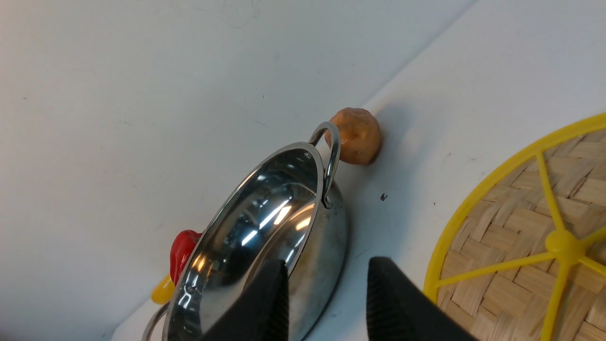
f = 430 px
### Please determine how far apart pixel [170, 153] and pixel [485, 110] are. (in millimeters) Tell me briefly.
About 474 mm, straight-line.

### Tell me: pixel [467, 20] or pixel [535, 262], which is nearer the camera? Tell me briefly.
The nearer one is pixel [535, 262].

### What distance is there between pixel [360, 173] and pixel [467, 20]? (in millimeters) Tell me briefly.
~221 mm

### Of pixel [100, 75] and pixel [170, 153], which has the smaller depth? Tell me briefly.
It looks like pixel [100, 75] is nearer.

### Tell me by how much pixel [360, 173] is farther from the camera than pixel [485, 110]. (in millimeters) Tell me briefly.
Around 116 mm, I think.

